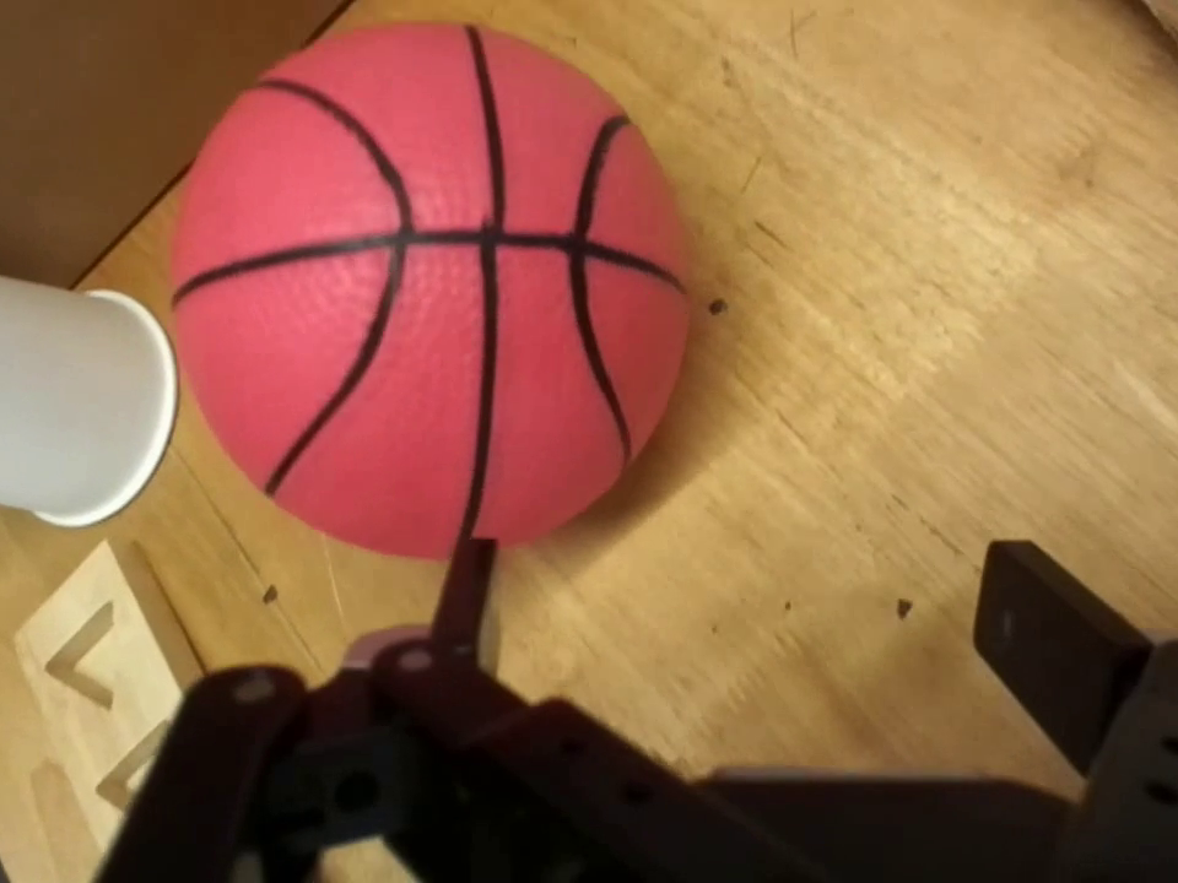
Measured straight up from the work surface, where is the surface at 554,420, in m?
It's 0.072 metres up.
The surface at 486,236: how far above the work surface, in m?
Its height is 0.096 metres.
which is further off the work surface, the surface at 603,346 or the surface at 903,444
The surface at 603,346 is higher.
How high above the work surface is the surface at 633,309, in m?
It's 0.066 metres up.
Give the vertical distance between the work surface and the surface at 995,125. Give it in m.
Its height is 0.000 metres.
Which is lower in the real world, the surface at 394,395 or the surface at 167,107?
The surface at 167,107 is lower.
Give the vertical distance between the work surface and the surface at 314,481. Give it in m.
Its height is 0.088 metres.
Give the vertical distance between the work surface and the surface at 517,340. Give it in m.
Its height is 0.085 metres.
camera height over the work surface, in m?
The camera is at 0.238 metres.
